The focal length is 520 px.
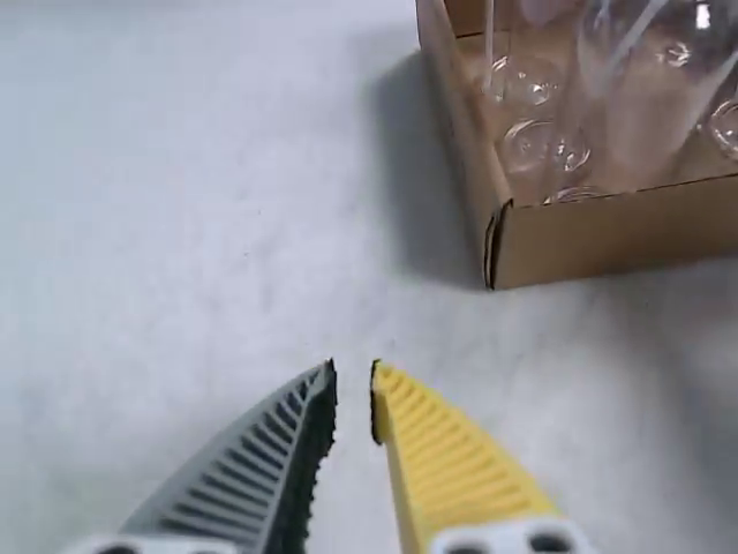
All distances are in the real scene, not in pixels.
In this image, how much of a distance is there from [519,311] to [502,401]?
3.5 centimetres

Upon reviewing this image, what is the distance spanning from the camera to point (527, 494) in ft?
0.289

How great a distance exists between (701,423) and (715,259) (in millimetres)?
65

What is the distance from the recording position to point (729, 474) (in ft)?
0.517

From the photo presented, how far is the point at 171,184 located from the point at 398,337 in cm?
13.0

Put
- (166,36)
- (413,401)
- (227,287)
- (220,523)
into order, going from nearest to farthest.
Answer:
(220,523)
(413,401)
(227,287)
(166,36)

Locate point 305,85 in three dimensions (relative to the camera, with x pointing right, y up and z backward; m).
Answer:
(-0.033, 0.098, -0.266)

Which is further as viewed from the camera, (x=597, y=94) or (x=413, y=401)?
(x=597, y=94)

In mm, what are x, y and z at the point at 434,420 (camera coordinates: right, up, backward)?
(13, -30, -109)

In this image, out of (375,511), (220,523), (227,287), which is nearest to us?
(220,523)

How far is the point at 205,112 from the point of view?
0.858 feet

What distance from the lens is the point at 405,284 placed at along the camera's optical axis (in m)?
0.201

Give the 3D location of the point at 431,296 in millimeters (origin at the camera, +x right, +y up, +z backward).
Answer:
(24, -7, -198)

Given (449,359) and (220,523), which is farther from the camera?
(449,359)

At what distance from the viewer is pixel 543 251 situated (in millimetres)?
179

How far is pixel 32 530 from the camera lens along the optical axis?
0.168 metres

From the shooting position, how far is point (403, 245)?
0.211 meters

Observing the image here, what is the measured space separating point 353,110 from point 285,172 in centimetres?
4.8

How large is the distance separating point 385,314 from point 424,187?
63 mm

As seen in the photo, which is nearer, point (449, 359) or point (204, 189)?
point (449, 359)

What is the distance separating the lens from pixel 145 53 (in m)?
0.291

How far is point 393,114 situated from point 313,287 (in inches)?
3.92

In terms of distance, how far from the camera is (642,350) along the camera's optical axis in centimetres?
18.0
